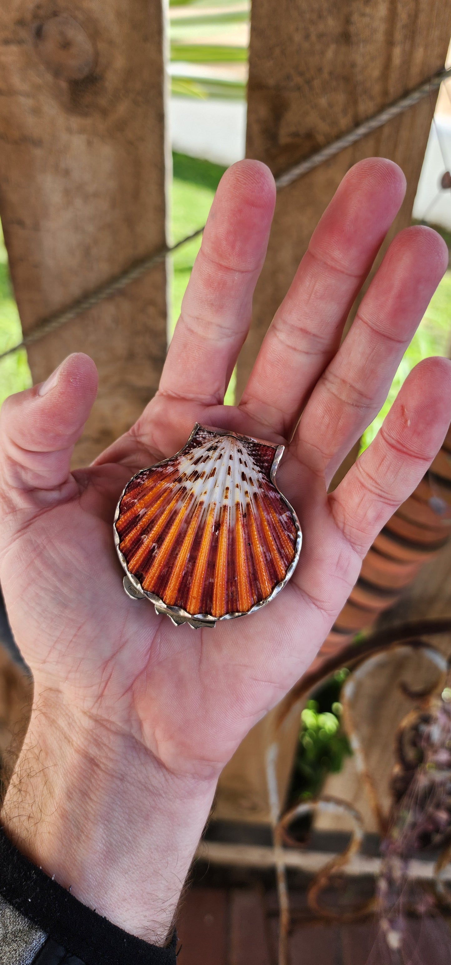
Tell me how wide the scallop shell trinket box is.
5.4 cm
